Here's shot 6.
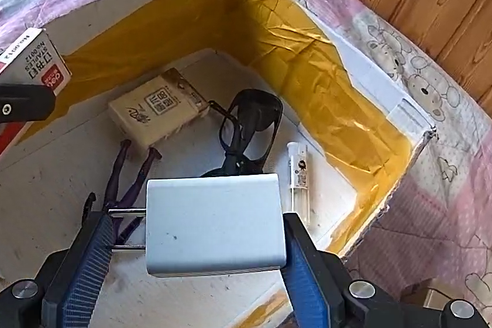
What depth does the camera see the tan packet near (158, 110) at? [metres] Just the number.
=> 0.291
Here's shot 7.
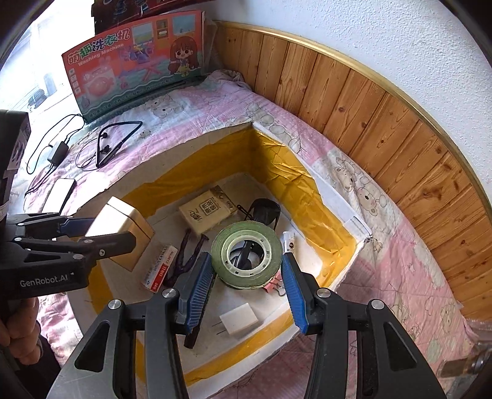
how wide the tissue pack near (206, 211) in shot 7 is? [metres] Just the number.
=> 0.067
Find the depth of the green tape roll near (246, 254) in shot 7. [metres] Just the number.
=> 0.126
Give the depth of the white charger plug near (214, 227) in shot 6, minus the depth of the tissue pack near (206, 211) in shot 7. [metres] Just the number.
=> -0.146
